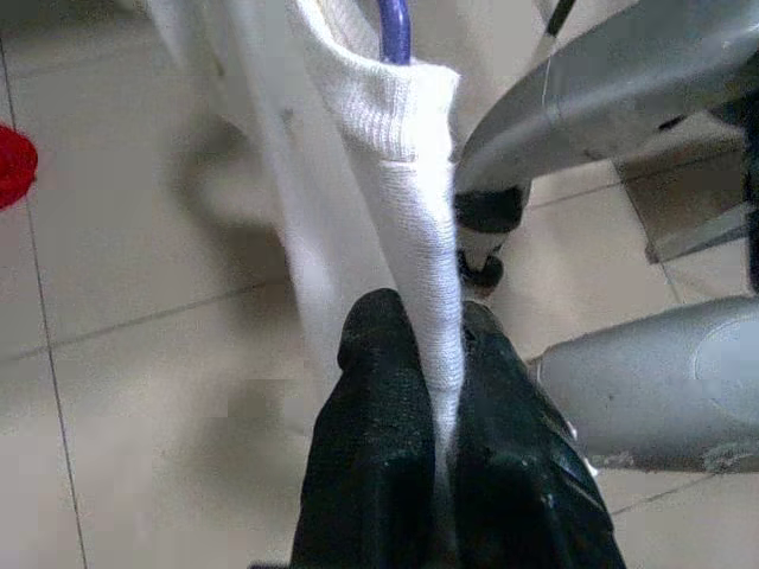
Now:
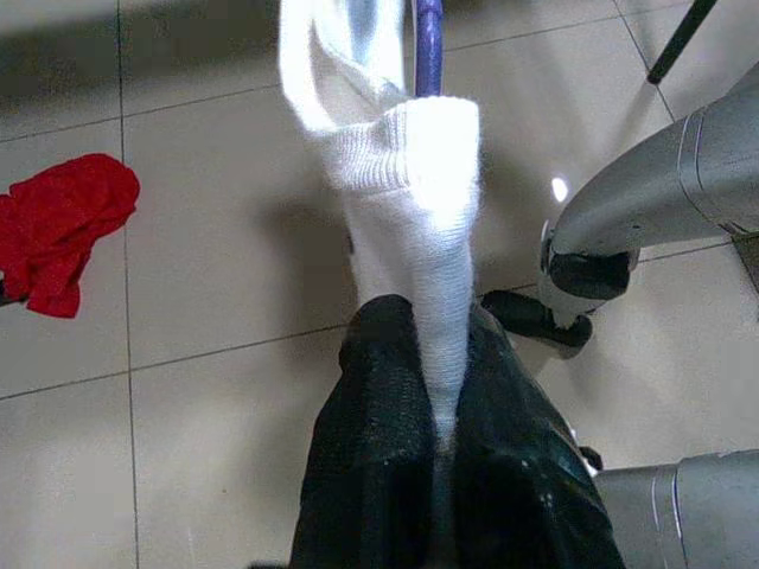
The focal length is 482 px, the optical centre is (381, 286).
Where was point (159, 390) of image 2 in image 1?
[84, 365]
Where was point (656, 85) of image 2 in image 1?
[555, 38]
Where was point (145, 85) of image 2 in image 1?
[29, 43]
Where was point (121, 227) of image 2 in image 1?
[22, 198]
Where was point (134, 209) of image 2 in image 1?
[34, 178]
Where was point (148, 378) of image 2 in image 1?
[71, 355]
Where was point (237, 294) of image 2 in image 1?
[158, 261]
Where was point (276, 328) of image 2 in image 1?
[203, 292]
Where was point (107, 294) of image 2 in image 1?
[14, 271]
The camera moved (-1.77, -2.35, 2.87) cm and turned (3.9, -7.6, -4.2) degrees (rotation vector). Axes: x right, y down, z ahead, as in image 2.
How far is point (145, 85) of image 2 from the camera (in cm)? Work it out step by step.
Match in image 1: (29, 43)
Lens distortion: small
Corrected for the turn = (29, 43) rotated by (-3.9, 7.6, 4.2) degrees = (143, 80)
Parallax in y = 80 - 85 = -5 px, too small to triangulate
Depth: about 102.2 cm
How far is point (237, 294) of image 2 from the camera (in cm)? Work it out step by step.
Match in image 1: (158, 261)
Lens distortion: small
Corrected for the turn = (158, 261) rotated by (-3.9, 7.6, 4.2) degrees = (233, 281)
Parallax in y = 281 - 294 = -13 px
Pixels from centre = 281 - 286 = -5 px
Depth = (focal length * move down - pixels from centre * move ahead) / parallax = (482 * (-2.35) - (-5) * 2.87) / (-13) = (-1132.7 - (-14.35)) / (-13) = -1118.35 / (-13) = 86.0 cm
